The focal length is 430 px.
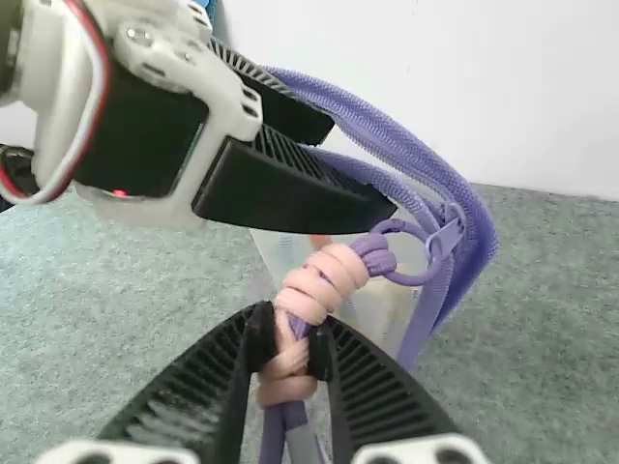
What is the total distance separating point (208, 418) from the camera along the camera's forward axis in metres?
0.08

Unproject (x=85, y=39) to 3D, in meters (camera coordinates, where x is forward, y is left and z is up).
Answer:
(0.098, 0.052, 0.043)

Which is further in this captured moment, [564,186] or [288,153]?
[564,186]

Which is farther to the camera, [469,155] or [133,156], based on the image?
[469,155]

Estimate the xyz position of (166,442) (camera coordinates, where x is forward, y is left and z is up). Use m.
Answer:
(0.076, 0.026, -0.037)

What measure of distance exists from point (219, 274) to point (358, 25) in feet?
1.00

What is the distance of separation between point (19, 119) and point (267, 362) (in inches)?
42.04

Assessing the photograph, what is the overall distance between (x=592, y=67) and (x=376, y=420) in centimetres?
42.8

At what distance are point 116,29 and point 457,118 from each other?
0.43m

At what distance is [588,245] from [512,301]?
4.18 inches

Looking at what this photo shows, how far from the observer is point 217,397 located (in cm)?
9.0

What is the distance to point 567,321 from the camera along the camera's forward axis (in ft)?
1.07

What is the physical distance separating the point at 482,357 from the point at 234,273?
0.23 meters

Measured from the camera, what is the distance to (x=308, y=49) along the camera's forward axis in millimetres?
519

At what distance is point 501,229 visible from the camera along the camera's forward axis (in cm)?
42.7

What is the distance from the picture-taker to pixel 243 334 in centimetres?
11.2

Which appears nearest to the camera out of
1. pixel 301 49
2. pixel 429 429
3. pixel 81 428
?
pixel 429 429

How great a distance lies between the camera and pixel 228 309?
0.39 m

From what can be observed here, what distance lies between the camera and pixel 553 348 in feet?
1.01

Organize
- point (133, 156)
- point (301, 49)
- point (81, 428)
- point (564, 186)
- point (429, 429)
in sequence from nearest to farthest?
point (429, 429), point (133, 156), point (81, 428), point (564, 186), point (301, 49)

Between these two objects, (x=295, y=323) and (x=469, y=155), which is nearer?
(x=295, y=323)

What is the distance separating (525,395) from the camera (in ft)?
0.93

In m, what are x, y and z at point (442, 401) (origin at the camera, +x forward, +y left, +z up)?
(0.287, -0.081, -0.111)
